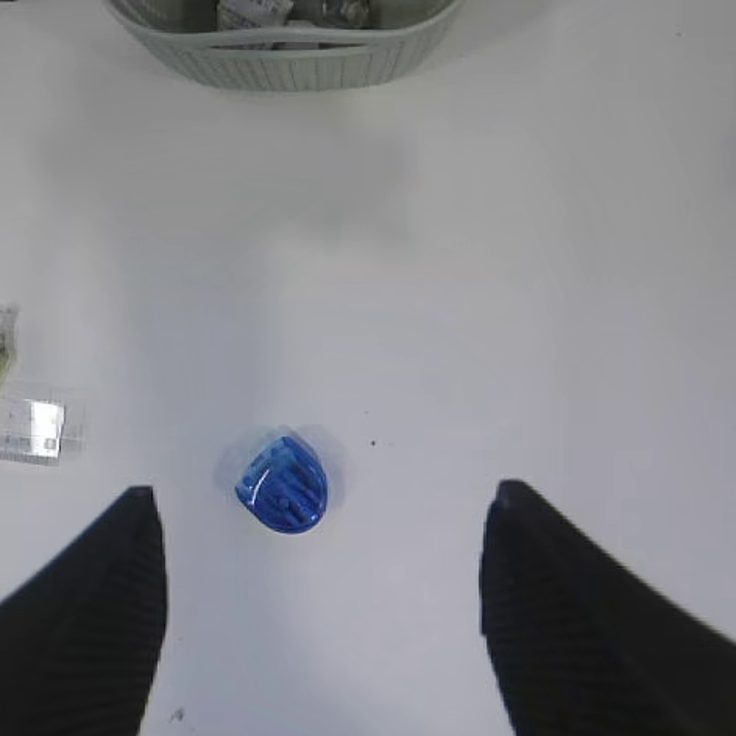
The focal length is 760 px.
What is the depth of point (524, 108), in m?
0.369
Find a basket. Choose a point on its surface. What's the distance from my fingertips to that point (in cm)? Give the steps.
Where the fingertips would meet: at (318, 505), depth ≈ 12.1 cm
Basket: at (373, 55), depth ≈ 29.5 cm
Forward = object depth − fingertip depth = 29.5 − 12.1 = 17.4 cm
Right of the fingertips ≈ 1.9 cm
Down from the fingertips ≈ -13.7 cm
Total distance = √(forward² + right² + down²) = √(17.4² + 1.9² + (-13.7)²) = 22.2 cm
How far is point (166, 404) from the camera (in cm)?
37.1
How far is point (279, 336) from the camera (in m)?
0.370
